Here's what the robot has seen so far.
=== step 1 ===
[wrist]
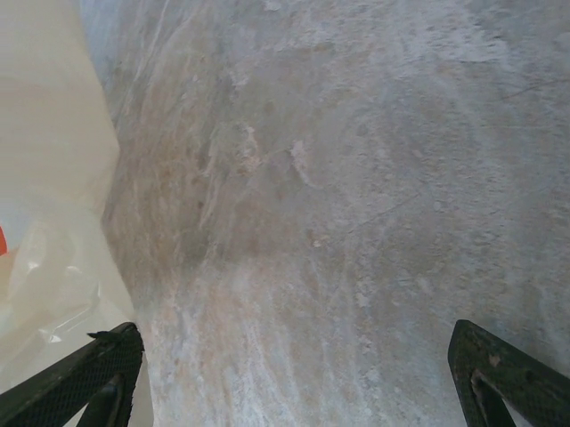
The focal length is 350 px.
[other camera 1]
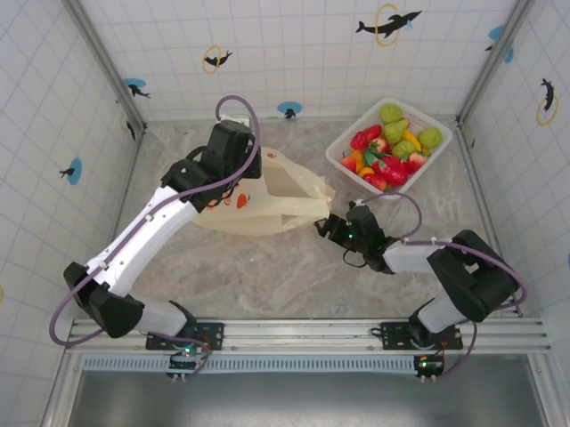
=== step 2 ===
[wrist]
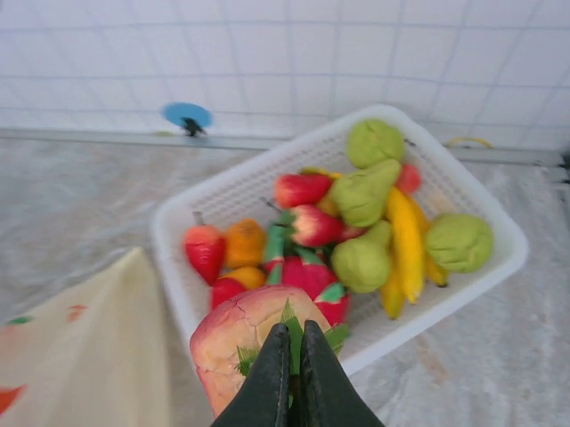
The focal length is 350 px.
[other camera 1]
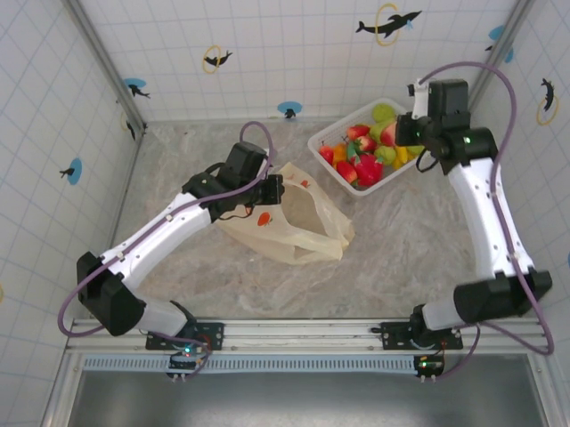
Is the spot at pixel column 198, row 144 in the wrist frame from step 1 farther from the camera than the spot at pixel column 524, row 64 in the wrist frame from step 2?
Nope.
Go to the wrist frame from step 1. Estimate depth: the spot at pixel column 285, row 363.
Approximately 146mm.
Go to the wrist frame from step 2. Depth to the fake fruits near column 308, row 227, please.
Approximately 394mm.
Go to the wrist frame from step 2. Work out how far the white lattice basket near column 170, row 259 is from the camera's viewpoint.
Approximately 381mm.
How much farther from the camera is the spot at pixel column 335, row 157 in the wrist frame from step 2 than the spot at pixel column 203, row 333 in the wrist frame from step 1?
269mm.
